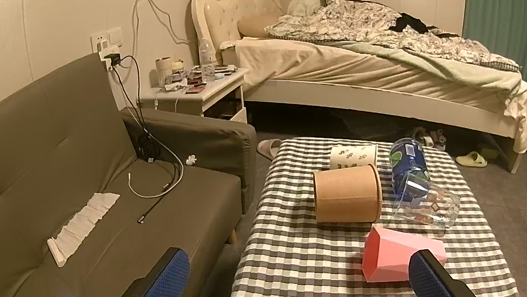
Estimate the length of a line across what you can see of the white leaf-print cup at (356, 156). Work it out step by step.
Physical size: about 8.0 cm
Opposite edges: (329, 157), (376, 156)
Size in the image = sqrt((376 - 329)^2 + (157 - 156)^2) = 47 px
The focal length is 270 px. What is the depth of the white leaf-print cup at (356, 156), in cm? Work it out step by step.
Distance = focal length * physical size / size in the image = 270 * 8.0 / 47 = 46.0 cm
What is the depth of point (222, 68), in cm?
128.5
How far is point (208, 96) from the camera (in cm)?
102.5
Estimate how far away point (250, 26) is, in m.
1.561
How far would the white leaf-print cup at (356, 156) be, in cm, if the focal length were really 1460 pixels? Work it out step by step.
Distance = focal length * physical size / size in the image = 1460 * 8.0 / 47 = 248.5 cm
